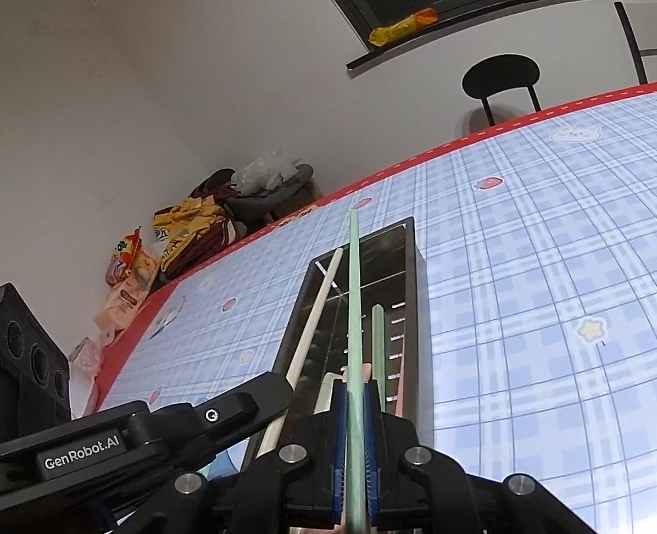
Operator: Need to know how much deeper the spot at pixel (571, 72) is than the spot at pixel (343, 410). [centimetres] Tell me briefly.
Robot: Something like 71.0 centimeters.
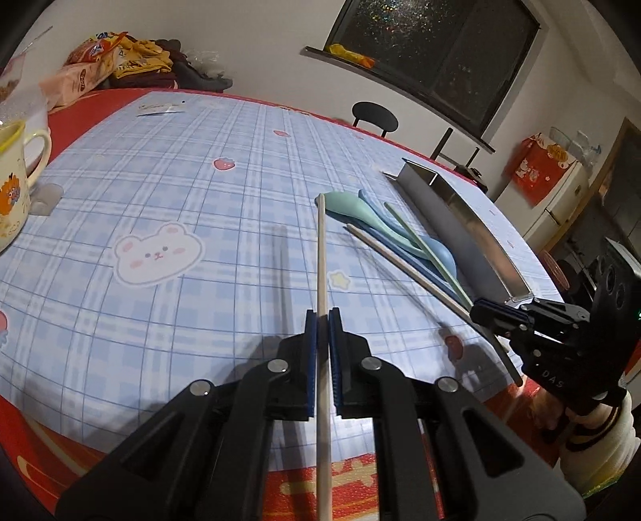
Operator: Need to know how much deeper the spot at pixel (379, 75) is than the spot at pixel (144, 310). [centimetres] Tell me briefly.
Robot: Something like 92.3 centimeters.
